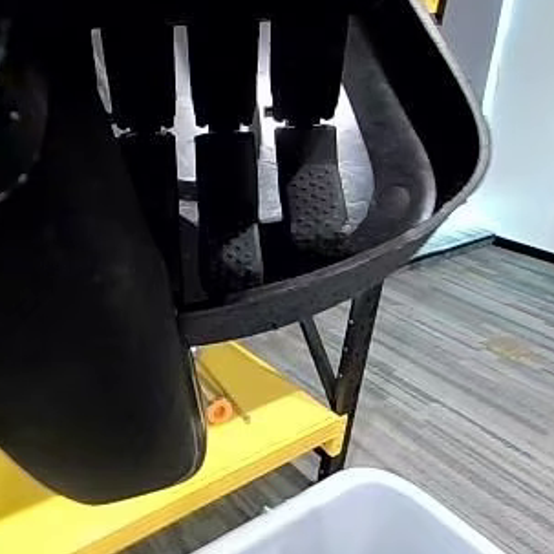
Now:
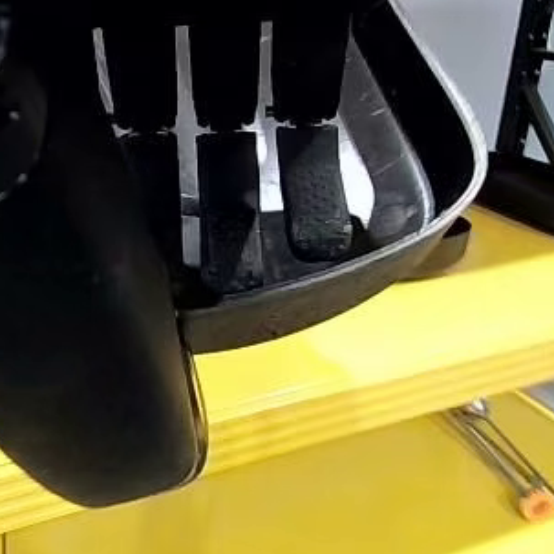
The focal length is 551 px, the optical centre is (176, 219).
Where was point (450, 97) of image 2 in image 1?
moved
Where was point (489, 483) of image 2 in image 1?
hidden
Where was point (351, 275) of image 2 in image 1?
on the gripper
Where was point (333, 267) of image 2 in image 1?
on the gripper
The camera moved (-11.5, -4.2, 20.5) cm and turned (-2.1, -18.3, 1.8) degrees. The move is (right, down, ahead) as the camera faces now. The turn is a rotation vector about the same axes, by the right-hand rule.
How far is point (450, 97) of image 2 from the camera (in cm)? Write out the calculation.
Same point in image 1: it moved, so can't triangulate
Depth by eye ≈ 13.4 cm
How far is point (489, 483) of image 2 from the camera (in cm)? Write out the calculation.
Same point in image 1: hidden, so can't triangulate
Depth by eye ≈ 67.0 cm
